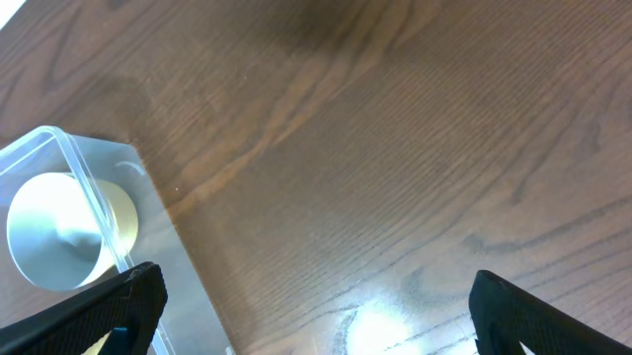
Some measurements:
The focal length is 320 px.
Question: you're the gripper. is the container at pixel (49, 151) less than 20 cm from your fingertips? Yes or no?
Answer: no

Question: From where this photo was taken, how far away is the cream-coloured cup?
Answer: 35.5 cm

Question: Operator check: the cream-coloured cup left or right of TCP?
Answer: left

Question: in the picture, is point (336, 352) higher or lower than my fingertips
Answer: lower

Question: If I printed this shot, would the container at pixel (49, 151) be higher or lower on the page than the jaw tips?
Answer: higher

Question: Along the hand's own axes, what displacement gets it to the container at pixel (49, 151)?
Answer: 25.3 cm left, 3.3 cm down, 21.2 cm forward

